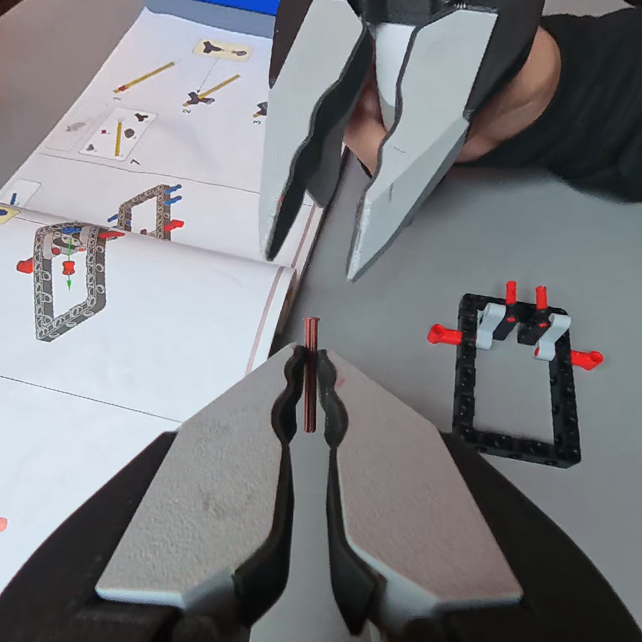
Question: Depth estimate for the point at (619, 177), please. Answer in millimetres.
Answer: The depth is 293 millimetres.

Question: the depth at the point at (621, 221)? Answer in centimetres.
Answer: Roughly 29.6 centimetres from the viewpoint.

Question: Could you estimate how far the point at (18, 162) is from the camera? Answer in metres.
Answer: I'd say 0.300 metres.

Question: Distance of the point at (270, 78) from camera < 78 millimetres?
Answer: No

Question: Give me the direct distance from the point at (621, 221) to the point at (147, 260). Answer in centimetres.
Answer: The distance is about 28.5 centimetres.

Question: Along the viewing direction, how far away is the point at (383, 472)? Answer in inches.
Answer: The depth is 3.2 inches.

